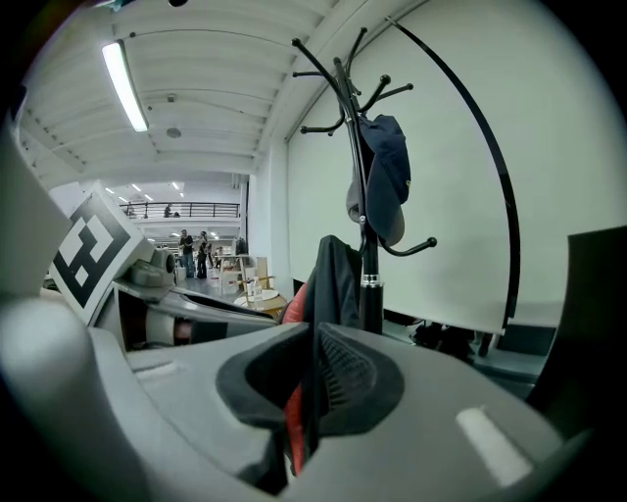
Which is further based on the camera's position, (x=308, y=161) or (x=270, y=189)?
(x=270, y=189)

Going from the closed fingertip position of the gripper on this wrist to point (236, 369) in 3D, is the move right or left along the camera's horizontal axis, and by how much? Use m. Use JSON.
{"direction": "left", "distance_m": 0.025}

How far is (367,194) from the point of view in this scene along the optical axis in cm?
21.2

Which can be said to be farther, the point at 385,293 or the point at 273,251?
the point at 273,251

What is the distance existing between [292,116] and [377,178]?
1925 mm

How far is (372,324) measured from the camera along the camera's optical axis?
0.267m

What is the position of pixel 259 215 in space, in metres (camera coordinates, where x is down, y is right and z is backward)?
(-0.575, -0.928, -2.358)

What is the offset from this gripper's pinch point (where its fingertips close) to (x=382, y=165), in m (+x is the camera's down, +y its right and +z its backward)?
(-0.187, 0.115, -0.098)

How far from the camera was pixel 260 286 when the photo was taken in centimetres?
100.8

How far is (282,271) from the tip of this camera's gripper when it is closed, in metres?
1.696

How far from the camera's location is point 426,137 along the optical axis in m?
0.428

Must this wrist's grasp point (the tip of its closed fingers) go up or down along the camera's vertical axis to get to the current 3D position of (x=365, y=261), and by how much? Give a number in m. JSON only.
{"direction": "up", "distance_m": 0.030}

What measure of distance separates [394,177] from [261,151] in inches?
104.73

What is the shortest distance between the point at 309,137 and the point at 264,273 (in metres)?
1.821

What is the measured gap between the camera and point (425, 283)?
48.8 cm

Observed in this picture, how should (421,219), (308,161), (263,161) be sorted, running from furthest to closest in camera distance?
(263,161) > (308,161) > (421,219)

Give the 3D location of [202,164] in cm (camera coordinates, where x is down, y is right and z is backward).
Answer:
(-157.9, -207.5, -212.2)

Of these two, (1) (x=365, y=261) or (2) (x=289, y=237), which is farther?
(2) (x=289, y=237)

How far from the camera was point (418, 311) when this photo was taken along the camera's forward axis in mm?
504

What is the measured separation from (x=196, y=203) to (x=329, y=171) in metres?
5.878

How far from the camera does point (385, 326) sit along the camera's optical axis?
3.499ft

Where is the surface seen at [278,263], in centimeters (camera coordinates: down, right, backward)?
(16.4, -42.7, -172.9)

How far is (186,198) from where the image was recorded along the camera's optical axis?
4.413 meters

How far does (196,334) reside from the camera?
72mm

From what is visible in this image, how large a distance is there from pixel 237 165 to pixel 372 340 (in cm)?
325.1

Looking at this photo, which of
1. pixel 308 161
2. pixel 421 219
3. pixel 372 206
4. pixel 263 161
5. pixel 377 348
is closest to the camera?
pixel 377 348

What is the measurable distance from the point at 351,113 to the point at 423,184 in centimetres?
40.6
